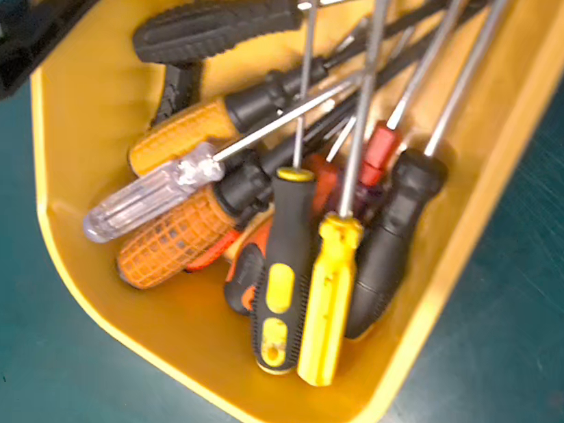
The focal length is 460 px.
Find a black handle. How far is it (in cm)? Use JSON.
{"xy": [194, 31], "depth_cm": 18.4}
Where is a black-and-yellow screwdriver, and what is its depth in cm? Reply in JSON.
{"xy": [290, 248], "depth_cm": 17.8}
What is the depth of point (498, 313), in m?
0.21
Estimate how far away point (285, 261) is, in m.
0.18
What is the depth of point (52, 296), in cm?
29.3
